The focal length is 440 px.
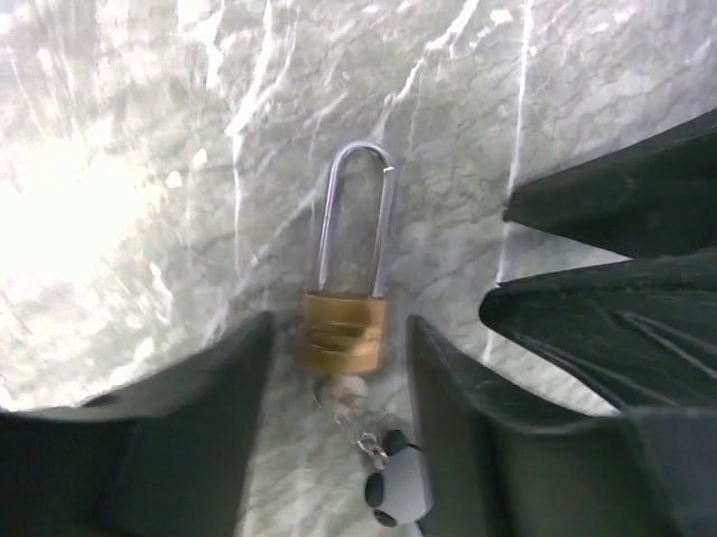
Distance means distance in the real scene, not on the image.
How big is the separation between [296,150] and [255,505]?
13.0cm

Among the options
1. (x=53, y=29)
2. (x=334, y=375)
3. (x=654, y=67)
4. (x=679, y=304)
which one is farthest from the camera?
(x=654, y=67)

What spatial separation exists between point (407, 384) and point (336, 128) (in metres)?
0.10

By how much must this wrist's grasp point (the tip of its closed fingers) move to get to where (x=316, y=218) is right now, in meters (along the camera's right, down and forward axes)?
(-0.008, -0.036, 0.004)

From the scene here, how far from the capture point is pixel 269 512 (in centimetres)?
16.5

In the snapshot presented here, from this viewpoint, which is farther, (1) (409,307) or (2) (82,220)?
(1) (409,307)

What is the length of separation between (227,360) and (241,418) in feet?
0.06

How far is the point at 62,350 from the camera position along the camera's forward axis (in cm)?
13.5

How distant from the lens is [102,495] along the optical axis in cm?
5.4

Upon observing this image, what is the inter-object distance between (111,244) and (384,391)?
11.0 cm

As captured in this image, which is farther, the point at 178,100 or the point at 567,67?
the point at 567,67

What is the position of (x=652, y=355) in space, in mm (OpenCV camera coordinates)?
(72, 20, 106)

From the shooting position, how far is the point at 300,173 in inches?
5.88

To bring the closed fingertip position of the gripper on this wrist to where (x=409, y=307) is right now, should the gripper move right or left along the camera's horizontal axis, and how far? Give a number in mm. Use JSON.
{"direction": "right", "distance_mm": 26}

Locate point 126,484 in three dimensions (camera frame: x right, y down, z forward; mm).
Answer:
(-31, 28, 58)

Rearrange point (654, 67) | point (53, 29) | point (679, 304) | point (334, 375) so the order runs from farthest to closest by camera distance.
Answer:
point (654, 67), point (334, 375), point (53, 29), point (679, 304)

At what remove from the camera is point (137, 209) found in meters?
0.14

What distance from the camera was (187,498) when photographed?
7.4cm

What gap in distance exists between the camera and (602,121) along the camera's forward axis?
0.604 feet

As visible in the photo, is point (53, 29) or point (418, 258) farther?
point (418, 258)

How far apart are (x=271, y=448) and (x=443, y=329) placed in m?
0.08

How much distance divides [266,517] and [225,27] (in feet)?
0.56

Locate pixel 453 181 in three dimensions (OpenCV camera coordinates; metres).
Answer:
(0.037, -0.034, 0.167)

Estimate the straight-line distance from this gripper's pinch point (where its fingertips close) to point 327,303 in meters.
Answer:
0.008

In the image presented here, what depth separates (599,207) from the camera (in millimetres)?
160

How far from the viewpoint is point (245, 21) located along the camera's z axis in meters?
0.14

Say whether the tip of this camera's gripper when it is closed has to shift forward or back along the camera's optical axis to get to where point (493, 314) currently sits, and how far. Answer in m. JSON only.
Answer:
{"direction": "back", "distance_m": 0.027}
